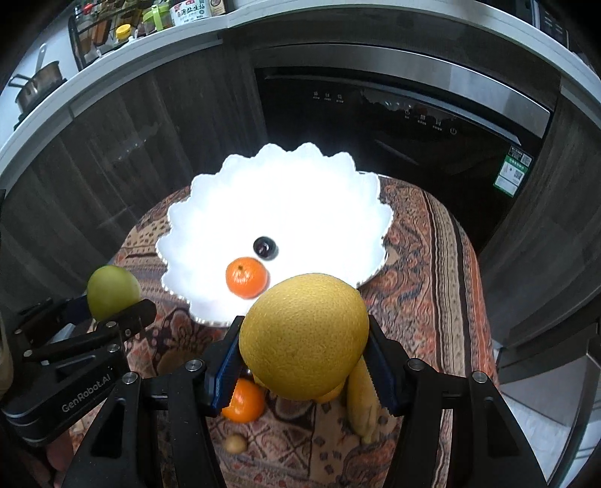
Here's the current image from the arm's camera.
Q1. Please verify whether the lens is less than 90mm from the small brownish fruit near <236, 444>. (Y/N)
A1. N

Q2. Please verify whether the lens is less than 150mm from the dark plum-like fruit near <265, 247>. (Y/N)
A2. N

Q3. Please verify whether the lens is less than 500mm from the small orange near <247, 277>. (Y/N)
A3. Y

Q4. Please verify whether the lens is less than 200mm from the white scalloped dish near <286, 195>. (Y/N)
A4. N

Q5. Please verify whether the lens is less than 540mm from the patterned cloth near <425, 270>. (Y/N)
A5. Y

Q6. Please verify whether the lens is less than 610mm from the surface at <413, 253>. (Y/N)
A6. Y

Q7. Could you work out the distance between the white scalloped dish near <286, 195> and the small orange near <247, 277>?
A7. 152mm

